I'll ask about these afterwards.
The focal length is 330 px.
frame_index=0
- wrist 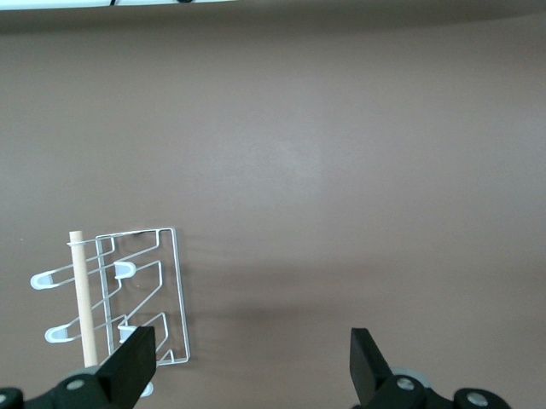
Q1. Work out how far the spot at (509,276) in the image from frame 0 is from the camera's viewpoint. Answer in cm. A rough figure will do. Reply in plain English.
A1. The spot at (509,276) in the image from frame 0 has a depth from the camera of 55 cm.

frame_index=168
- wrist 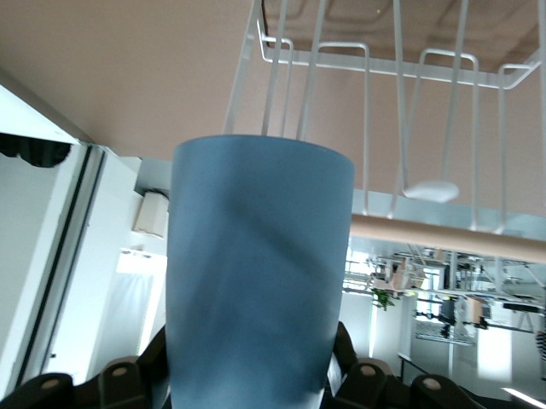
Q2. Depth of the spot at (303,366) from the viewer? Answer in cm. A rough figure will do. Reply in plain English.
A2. Looking through the camera, the spot at (303,366) is about 11 cm away.

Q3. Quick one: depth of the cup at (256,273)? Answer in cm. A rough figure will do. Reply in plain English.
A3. The camera is separated from the cup at (256,273) by 10 cm.

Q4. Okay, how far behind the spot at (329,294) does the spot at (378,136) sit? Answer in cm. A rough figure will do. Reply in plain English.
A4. The depth of the spot at (378,136) minus the depth of the spot at (329,294) comes out to 32 cm.

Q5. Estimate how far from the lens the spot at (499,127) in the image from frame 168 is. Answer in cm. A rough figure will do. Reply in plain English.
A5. From the lens, the spot at (499,127) in the image from frame 168 is about 37 cm away.

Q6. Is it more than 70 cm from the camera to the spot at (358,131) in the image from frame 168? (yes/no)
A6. no

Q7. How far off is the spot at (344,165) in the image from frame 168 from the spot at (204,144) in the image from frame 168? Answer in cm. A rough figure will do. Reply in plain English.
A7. Measured point to point, the spot at (204,144) in the image from frame 168 and the spot at (344,165) in the image from frame 168 are 5 cm apart.

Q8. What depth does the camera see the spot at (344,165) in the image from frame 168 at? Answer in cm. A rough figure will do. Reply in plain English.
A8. The spot at (344,165) in the image from frame 168 sits 12 cm from the camera.

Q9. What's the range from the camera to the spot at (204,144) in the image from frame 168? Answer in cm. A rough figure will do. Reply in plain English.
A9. From the lens, the spot at (204,144) in the image from frame 168 is about 10 cm away.

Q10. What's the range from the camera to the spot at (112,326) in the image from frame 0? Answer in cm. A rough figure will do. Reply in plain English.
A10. Relative to the camera, the spot at (112,326) in the image from frame 0 sits at a depth of 56 cm.

